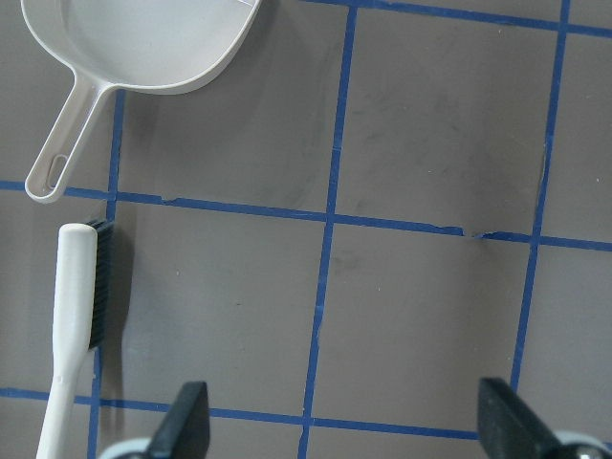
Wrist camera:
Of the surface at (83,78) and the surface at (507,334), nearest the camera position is the surface at (83,78).
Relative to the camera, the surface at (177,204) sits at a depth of 50 cm.
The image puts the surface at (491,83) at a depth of 49 cm.
